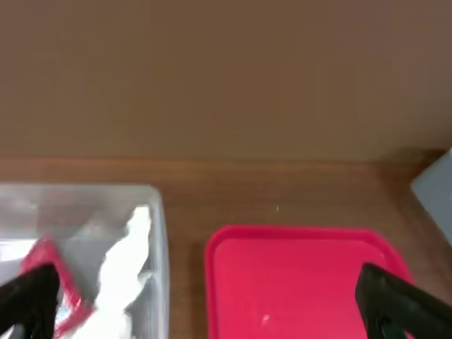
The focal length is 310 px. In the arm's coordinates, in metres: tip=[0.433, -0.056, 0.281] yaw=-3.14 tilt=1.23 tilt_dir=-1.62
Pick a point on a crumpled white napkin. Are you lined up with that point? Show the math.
Crumpled white napkin: pixel (128, 259)
Going straight down, the gripper lands: below the image
Error right in the image ~ -0.057 m
Error up in the image ~ 0.131 m
Image right, in the arm's axes = (cos(yaw), sin(yaw)) = (cos(-3.14), sin(-3.14)) = (-1.000, -0.002)
Image up, in the arm's axes = (-sin(yaw), cos(yaw)) = (0.002, -1.000)
Move = error right * image right + error up * image up = -0.057 * (-1.000, -0.002) + 0.131 * (0.002, -1.000) = (0.057, -0.131) m
Goal = tip + move = (0.433, -0.056) + (0.057, -0.131) = (0.490, -0.187) m
Length of the move = sqrt(0.057**2 + (-0.131)**2) = 0.143 m
Lined up (within 0.02 m)? 0.143 >= 0.02, so no
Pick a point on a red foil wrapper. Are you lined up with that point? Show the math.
Red foil wrapper: pixel (44, 251)
Going straight down, the gripper lands: below the image
Error right in the image ~ -0.151 m
Error up in the image ~ 0.130 m
Image right, in the arm's axes = (cos(yaw), sin(yaw)) = (cos(-3.14), sin(-3.14)) = (-1.000, -0.002)
Image up, in the arm's axes = (-sin(yaw), cos(yaw)) = (0.002, -1.000)
Move = error right * image right + error up * image up = -0.151 * (-1.000, -0.002) + 0.130 * (0.002, -1.000) = (0.151, -0.130) m
Goal = tip + move = (0.433, -0.056) + (0.151, -0.130) = (0.584, -0.186) m
Length of the move = sqrt(0.151**2 + (-0.130)**2) = 0.199 m
Lined up (within 0.02 m)? 0.199 >= 0.02, so no
